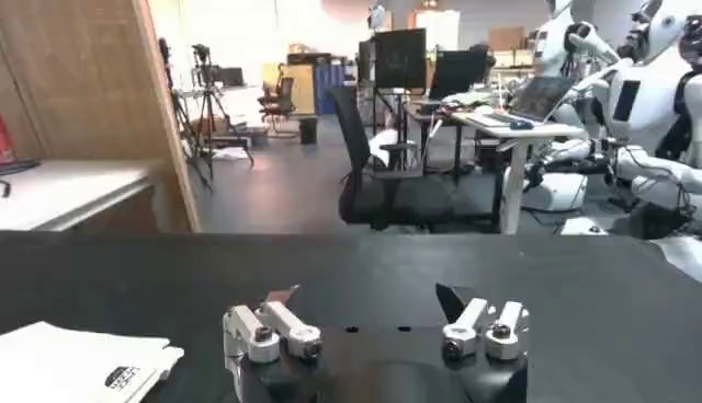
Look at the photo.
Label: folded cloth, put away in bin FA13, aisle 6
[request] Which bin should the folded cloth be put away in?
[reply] The folded cloth should go in bin FA13.
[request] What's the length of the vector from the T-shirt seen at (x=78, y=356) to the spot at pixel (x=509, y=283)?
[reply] About 0.518 metres.
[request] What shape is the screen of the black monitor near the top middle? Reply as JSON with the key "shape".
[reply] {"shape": "rectangular"}
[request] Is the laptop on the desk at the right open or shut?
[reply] Open
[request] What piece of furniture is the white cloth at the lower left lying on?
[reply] The black table
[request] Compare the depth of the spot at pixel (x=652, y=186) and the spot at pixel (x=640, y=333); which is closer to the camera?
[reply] The spot at pixel (x=640, y=333).
